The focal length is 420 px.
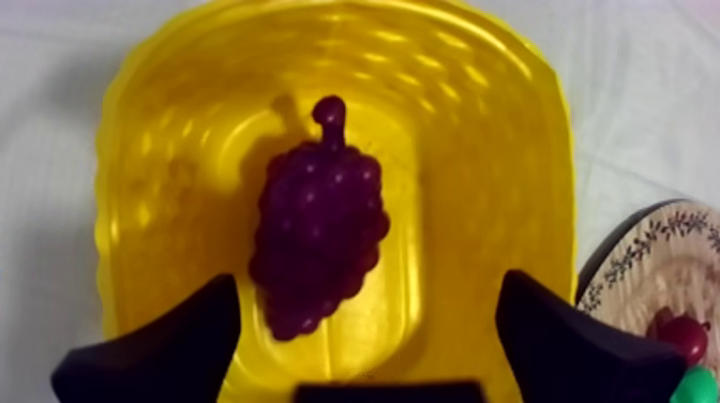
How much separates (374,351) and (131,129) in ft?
0.638

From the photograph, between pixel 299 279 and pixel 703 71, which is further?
pixel 703 71

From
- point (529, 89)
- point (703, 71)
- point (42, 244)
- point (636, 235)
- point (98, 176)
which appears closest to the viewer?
point (98, 176)

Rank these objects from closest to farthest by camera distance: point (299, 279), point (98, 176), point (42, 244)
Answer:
point (98, 176), point (299, 279), point (42, 244)

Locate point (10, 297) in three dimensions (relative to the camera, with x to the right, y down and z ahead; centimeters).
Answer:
(-25.2, 6.7, 21.4)

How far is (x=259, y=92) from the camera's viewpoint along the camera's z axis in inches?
8.98

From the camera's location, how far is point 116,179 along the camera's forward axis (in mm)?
131

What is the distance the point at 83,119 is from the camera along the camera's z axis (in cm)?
22.7

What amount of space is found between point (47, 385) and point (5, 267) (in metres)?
0.091

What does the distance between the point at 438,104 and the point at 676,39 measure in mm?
318

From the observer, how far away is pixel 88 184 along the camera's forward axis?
8.96 inches

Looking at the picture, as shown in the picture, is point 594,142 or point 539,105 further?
point 594,142

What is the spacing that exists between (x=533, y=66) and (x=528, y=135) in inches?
1.42

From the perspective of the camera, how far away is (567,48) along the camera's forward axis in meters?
0.285

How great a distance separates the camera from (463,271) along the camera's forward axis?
228 millimetres

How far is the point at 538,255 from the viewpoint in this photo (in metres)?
0.177

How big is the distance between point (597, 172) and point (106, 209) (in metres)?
0.321

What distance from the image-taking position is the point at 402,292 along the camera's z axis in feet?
0.849

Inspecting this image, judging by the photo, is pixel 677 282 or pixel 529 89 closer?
pixel 529 89

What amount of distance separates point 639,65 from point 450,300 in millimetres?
280

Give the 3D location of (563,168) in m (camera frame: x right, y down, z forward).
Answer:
(0.091, -0.016, 0.169)

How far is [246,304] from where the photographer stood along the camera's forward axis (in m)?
0.243

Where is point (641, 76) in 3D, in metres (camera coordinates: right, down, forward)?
(0.256, -0.116, 0.299)
